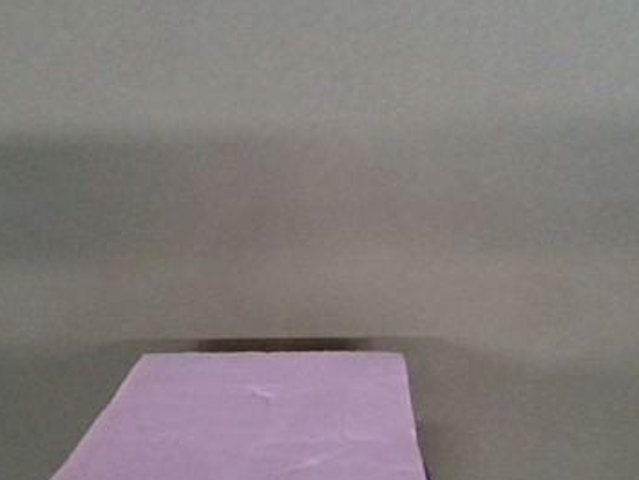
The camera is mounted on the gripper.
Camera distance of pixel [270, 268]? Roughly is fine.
Roughly 16 cm
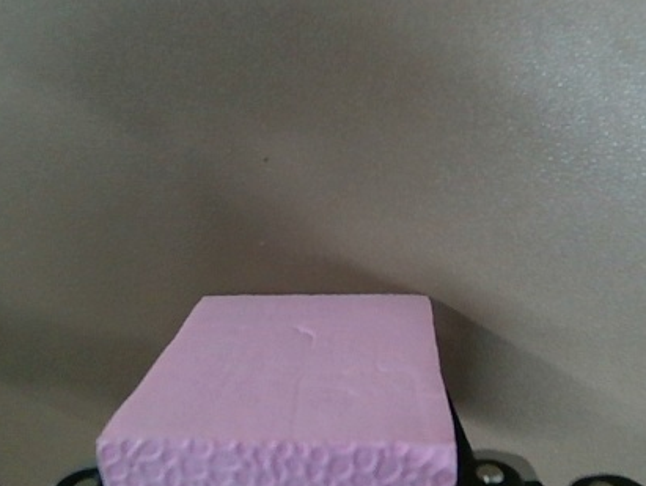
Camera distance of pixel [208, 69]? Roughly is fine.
Roughly 15 cm
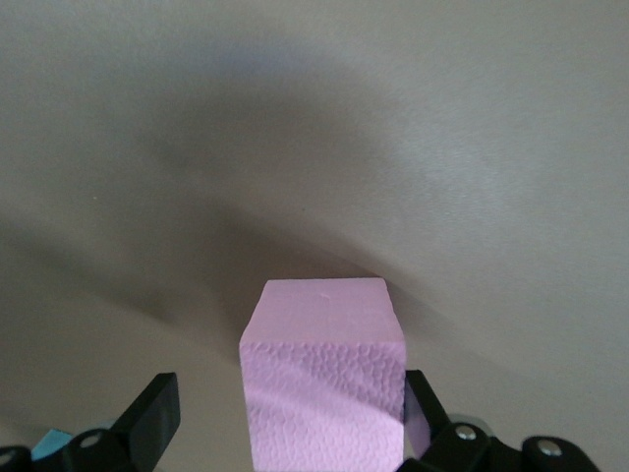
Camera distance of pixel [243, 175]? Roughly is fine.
Roughly 18 cm
